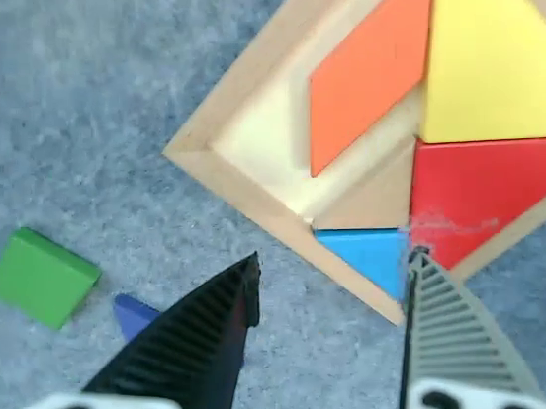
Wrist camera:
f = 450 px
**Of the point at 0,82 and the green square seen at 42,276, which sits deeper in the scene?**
The green square seen at 42,276

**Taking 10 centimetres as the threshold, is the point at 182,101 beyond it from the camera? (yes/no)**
Yes

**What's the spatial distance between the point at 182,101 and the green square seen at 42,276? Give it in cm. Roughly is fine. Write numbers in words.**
Nine centimetres

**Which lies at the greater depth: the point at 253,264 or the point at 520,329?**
The point at 520,329

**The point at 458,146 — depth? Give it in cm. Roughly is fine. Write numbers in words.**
Fifteen centimetres

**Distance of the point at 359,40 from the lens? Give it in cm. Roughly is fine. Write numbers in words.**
Thirteen centimetres

